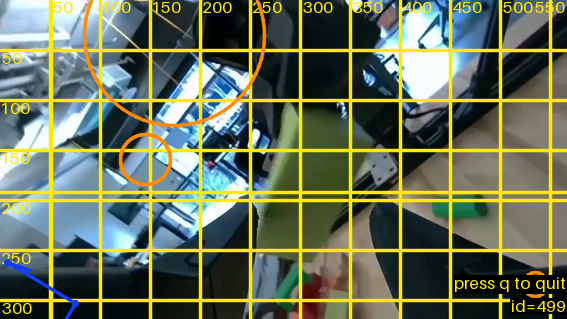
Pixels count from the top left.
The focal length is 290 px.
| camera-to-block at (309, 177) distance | 11 cm |
